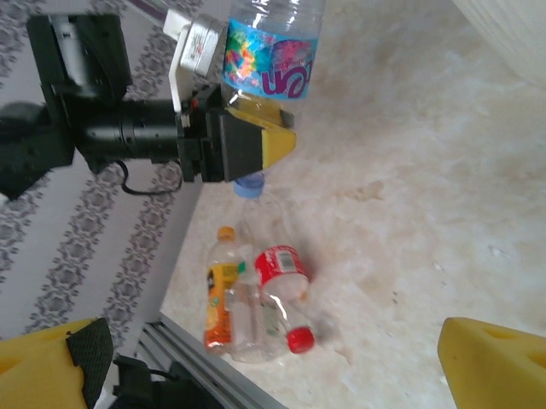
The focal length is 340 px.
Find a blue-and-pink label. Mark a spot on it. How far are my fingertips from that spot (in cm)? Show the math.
Where the fingertips would meet: at (275, 334), depth ≈ 9.3 cm
Blue-and-pink label: at (266, 64), depth ≈ 25.2 cm
Forward = object depth − fingertip depth = 25.2 − 9.3 = 15.9 cm
Right of the fingertips ≈ -0.6 cm
Down from the fingertips ≈ -14.4 cm
Distance = √(forward² + right² + down²) = √(15.9² + (-0.6)² + (-14.4)²) = 21.5 cm
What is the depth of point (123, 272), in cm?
78.3
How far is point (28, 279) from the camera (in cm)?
67.2
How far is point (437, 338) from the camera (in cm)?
29.6
